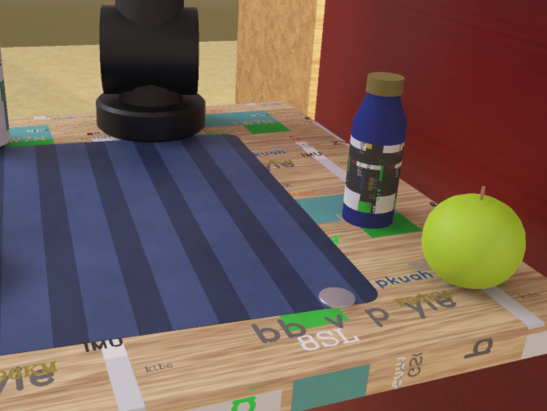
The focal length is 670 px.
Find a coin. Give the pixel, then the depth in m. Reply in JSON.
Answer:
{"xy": [337, 298], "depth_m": 0.481}

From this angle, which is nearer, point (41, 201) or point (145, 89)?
point (41, 201)

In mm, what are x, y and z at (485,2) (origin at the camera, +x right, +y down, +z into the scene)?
(199, -191, 641)

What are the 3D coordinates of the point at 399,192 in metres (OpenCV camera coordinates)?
(0.125, -0.013, 0.672)

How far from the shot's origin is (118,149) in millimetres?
735

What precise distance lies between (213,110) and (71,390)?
1.845 ft

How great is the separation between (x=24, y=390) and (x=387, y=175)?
33.7 centimetres

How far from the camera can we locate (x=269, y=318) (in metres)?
0.458

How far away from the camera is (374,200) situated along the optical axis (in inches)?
22.93

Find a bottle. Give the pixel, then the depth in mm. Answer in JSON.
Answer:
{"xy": [375, 154], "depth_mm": 565}

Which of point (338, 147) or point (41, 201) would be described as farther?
point (338, 147)

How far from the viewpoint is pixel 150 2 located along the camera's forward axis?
28.49 inches

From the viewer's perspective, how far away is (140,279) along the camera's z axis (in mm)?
491

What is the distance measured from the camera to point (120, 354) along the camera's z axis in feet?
1.349

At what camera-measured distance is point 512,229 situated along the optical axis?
1.571ft

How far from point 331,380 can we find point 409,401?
18.35 inches

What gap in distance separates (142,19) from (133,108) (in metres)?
0.099

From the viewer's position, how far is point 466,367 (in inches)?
18.16
